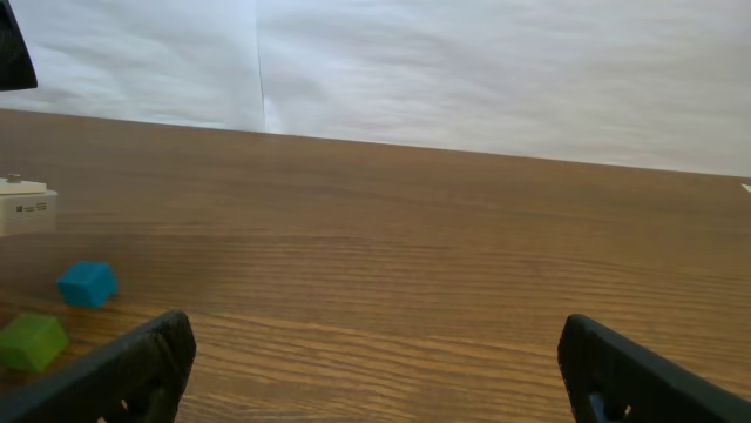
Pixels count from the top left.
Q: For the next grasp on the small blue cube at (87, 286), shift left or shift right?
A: left
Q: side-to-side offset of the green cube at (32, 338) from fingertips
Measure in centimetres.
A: left: 23.0
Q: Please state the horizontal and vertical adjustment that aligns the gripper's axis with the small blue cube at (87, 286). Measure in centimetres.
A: left: 22.8; down: 11.7
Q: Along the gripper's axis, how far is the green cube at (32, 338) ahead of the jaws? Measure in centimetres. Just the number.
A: 10.8
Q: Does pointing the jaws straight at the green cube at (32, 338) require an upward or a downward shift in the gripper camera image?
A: down
